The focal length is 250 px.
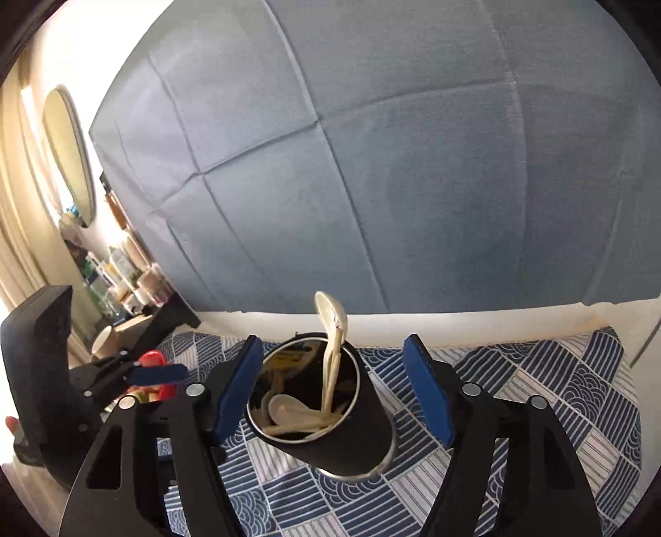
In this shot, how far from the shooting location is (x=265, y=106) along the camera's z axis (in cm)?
23.9

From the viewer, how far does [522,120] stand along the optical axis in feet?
0.51

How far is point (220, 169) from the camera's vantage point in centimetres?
31.6

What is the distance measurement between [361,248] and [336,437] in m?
0.23

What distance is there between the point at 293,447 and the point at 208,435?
0.11 m

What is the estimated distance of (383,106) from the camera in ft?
0.67

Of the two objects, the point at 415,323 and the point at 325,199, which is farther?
the point at 415,323

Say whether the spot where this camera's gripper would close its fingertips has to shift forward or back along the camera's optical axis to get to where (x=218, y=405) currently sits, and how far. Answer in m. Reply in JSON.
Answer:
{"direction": "back", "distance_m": 0.061}

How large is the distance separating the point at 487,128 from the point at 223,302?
598mm

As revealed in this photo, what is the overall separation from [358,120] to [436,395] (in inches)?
9.70

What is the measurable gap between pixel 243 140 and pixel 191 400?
0.997 ft

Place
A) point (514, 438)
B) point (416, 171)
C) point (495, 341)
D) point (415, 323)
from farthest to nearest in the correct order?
1. point (415, 323)
2. point (495, 341)
3. point (416, 171)
4. point (514, 438)

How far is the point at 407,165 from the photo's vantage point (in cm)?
23.6

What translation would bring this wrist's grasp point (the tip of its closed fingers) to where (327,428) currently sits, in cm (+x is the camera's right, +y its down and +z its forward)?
(-0.2, 6.5, 1.6)

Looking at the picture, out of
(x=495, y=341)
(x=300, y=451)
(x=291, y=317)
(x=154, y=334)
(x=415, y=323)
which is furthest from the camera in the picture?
(x=154, y=334)

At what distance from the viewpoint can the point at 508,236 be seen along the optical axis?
0.791 ft

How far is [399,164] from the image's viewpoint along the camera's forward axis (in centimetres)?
24.0

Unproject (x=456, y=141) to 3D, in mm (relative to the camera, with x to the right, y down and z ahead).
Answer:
(124, -129, 201)

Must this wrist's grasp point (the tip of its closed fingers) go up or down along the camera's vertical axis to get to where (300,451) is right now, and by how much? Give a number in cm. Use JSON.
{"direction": "down", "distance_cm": 8.7}

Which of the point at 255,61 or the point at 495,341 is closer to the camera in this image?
the point at 255,61

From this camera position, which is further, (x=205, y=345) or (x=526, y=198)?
(x=205, y=345)

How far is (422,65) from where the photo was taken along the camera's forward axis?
6.42 inches

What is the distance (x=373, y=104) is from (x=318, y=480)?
1.381 ft

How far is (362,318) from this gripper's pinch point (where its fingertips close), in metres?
0.30

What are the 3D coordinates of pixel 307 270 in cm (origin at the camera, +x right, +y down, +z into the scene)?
(-3.5, -0.6, 39.2)

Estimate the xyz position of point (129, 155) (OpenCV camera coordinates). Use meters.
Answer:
(-0.405, -0.240, 0.353)

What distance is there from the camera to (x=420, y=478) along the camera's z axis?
200 mm
